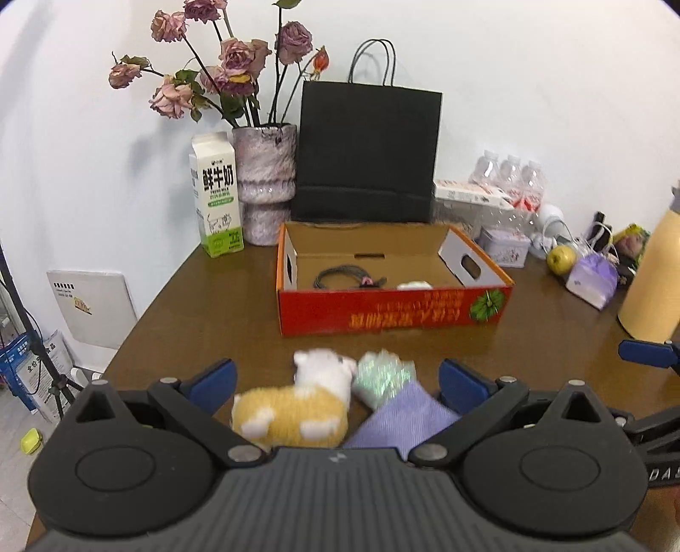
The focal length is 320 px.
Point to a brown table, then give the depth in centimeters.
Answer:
(212, 305), 45.1 centimeters

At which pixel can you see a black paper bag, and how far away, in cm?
(367,157), 54.0 cm

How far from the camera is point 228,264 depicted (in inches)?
22.08

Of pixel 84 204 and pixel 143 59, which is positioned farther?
pixel 84 204

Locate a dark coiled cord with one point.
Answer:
[340, 278]

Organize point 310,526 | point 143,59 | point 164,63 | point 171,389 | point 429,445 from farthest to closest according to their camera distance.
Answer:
point 164,63 > point 143,59 > point 171,389 > point 429,445 > point 310,526

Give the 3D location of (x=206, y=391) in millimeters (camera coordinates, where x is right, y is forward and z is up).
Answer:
(-50, 109, -41)

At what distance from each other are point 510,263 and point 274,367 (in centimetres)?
52.7

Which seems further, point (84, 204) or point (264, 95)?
point (84, 204)

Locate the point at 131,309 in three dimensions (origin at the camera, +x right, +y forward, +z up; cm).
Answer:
(-66.3, 86.3, -8.5)

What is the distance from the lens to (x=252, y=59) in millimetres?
369

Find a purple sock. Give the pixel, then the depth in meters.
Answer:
[404,420], 0.260 meters

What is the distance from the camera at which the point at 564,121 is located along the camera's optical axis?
55.5 cm

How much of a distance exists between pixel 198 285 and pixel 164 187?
1.170 ft

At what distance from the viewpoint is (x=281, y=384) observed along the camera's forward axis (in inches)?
13.17

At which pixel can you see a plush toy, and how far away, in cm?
[297, 408], 24.3 cm

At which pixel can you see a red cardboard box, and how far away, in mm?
(395, 309), 394 mm

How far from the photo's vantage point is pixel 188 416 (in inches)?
2.81

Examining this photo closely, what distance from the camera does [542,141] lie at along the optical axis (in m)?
0.590

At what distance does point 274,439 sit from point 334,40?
0.683 m

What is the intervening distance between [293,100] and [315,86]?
4.71 inches

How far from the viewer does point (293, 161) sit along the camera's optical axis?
567 millimetres

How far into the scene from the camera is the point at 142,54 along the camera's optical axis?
1.618ft
